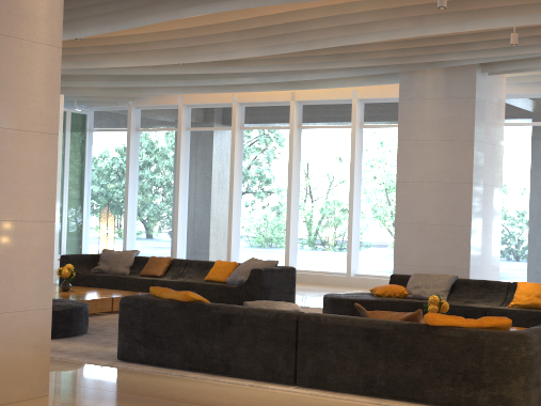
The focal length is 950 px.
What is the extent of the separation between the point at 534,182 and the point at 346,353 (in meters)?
9.59

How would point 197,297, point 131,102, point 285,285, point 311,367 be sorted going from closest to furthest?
point 311,367 < point 197,297 < point 285,285 < point 131,102

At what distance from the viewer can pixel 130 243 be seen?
20.6 metres

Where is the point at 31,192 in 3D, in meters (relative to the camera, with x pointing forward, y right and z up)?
(6.79, -1.66, 0.07)

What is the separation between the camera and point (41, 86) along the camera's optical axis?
6836mm

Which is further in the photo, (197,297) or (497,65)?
(497,65)

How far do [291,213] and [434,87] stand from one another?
513cm

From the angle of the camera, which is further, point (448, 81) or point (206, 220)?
point (206, 220)

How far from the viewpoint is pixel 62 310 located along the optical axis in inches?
384

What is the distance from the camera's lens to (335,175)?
17950mm

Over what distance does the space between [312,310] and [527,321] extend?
3.40 meters

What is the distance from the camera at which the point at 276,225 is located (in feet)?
61.2

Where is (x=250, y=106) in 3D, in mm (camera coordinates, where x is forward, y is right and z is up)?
(19101, -398, 1937)

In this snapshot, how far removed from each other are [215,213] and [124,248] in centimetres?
236

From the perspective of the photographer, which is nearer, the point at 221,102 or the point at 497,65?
the point at 497,65

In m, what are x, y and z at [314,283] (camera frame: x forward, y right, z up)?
(17.90, 0.83, -1.52)

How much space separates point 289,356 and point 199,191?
12.5 meters

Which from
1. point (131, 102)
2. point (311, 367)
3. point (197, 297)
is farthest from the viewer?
point (131, 102)

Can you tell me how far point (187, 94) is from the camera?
19.7m

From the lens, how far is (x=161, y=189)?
20.3 meters

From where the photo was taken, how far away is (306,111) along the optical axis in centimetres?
1835

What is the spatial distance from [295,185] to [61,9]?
38.0 feet

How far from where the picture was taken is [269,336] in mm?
7529
